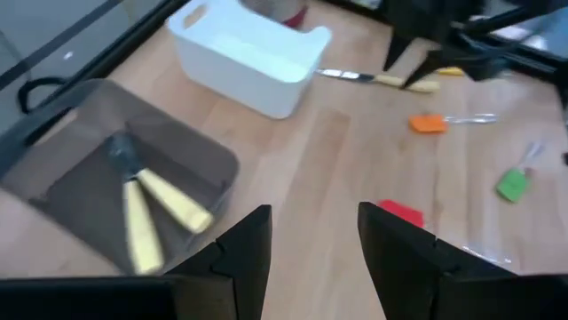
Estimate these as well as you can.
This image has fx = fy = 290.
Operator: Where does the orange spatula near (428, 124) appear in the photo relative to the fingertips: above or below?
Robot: The orange spatula near (428, 124) appears above the fingertips in the photo.
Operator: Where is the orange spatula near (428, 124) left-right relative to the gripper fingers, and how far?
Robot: About 0.212 metres to the right.
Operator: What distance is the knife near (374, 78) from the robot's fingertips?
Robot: 0.437 metres, roughly.
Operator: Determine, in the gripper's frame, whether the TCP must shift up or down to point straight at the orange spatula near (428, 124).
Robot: Go down.
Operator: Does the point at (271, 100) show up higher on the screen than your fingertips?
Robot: Yes.
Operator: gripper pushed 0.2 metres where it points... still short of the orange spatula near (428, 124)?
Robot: Yes.
